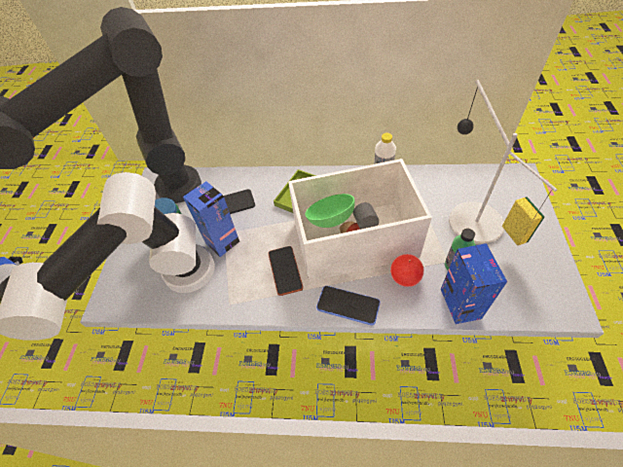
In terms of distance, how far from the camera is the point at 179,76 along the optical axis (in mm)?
1269

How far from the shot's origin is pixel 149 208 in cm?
82.4

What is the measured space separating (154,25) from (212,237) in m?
0.657

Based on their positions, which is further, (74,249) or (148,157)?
(148,157)

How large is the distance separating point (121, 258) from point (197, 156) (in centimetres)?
58.8

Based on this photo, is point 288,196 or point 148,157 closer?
point 148,157

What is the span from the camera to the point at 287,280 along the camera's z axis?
1.015 meters

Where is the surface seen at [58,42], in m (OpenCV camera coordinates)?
(-1.205, -0.913, 1.883)

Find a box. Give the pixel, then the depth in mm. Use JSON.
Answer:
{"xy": [212, 218], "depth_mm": 970}

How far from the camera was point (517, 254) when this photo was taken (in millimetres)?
1029

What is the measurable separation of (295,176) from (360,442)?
0.826m

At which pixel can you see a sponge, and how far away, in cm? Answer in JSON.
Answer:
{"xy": [523, 221], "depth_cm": 90.0}

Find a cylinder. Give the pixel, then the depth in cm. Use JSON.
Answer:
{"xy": [365, 216], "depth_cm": 93.1}

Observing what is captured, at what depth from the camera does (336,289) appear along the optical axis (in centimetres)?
99.2

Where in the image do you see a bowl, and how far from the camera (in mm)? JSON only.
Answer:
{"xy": [330, 209], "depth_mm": 1048}

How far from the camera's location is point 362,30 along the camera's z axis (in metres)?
1.123

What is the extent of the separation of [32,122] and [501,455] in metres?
1.062

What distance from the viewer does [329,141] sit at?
1456 mm

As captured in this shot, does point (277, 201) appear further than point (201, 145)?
No

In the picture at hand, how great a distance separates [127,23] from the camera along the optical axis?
2.739ft

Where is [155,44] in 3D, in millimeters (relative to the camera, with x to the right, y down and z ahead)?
(-343, -416, 867)
